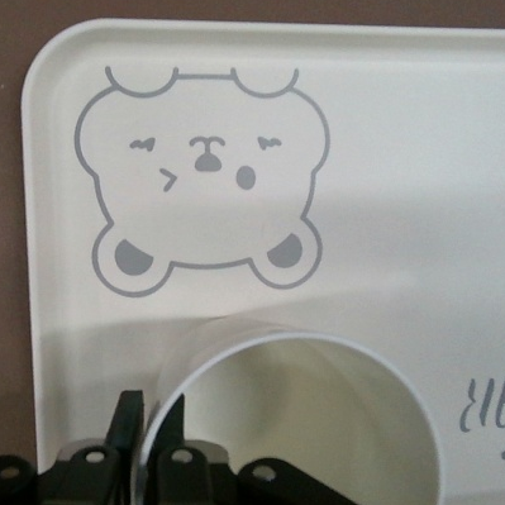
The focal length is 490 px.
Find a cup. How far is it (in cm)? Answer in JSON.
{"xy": [310, 399], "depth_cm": 19.5}
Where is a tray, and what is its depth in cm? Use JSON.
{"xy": [370, 186], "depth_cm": 20.8}
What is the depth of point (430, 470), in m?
0.138
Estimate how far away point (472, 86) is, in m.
0.212
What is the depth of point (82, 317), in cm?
19.3
